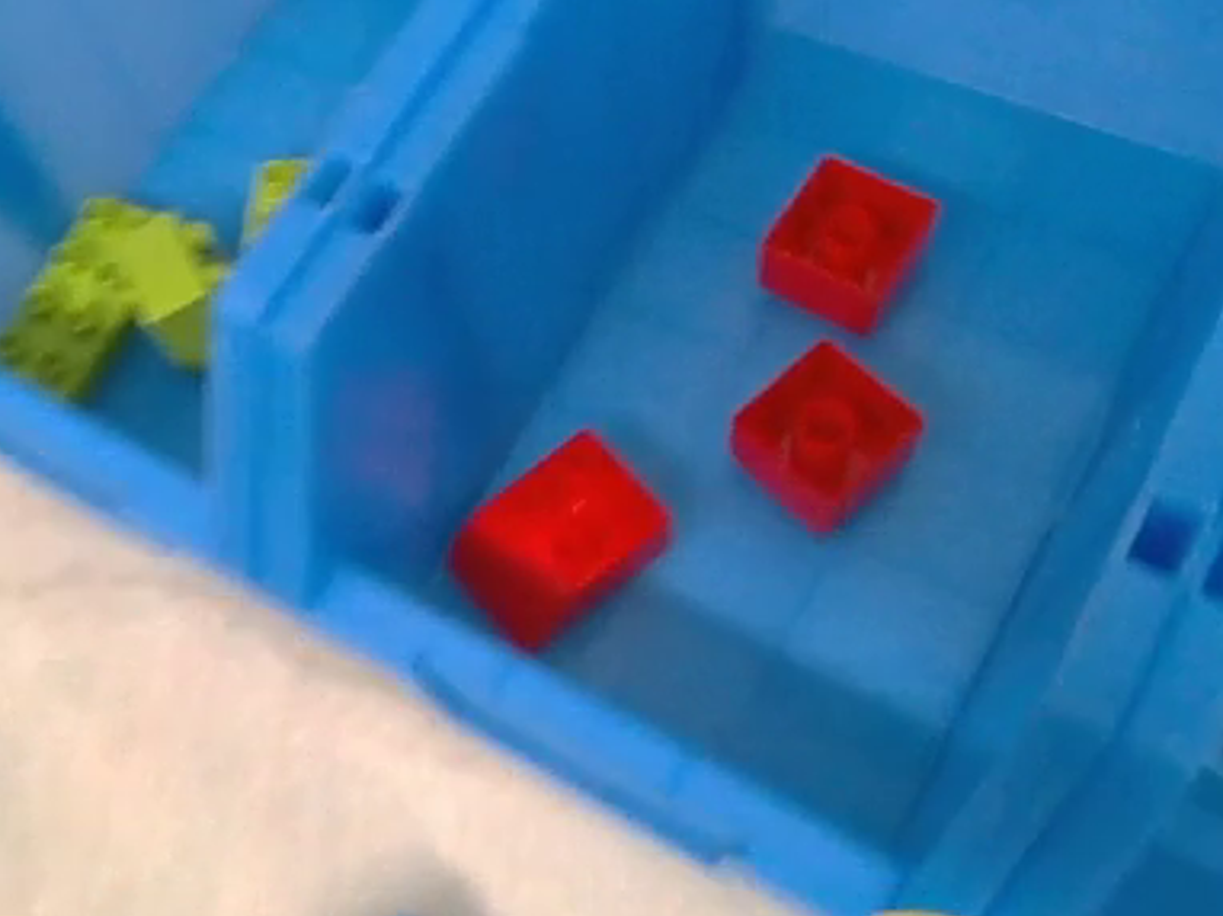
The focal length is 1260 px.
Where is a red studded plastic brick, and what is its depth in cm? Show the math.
Location: (571, 530)
Edges: (477, 604), (634, 478)
Span in the image = sqrt((634 - 477)^2 + (604 - 478)^2) = 201 px
Physical span: about 4.9 cm
Depth = focal length * physical span / span in the image = 1260 * 4.9 / 201 = 30.7 cm
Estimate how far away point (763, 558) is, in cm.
30.7
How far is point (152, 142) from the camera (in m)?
0.388
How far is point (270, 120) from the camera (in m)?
0.389
